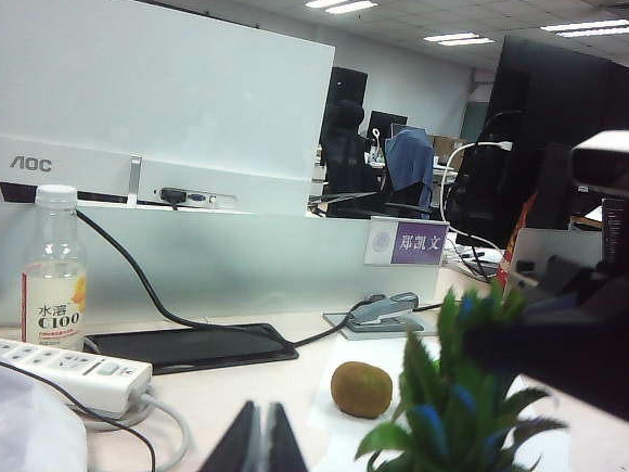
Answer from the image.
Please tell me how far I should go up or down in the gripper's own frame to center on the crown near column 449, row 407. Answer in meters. down: 0.110 m
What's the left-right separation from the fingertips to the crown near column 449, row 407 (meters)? right: 0.072 m
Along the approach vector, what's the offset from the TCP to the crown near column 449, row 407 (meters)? ~0.092 m
